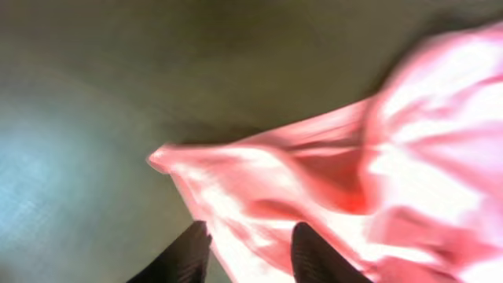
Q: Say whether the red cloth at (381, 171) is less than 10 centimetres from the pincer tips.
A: no
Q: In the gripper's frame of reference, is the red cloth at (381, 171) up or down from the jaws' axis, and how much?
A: down: 4.2 centimetres
